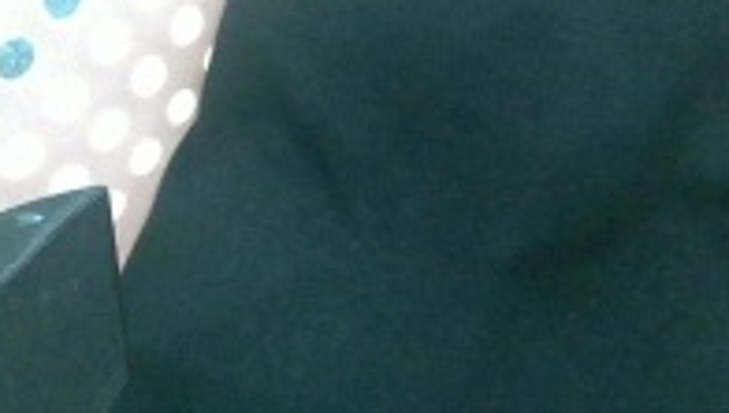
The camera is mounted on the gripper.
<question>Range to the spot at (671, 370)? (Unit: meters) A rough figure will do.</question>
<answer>0.16 m</answer>
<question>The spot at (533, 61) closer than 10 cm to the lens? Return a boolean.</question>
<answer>false</answer>
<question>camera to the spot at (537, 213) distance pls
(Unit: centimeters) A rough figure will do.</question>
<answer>17 cm</answer>
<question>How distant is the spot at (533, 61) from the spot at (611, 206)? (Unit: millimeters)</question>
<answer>34 mm</answer>
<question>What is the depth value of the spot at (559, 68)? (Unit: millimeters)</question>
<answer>162 mm</answer>
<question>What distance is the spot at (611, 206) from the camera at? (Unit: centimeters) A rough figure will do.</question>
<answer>16 cm</answer>
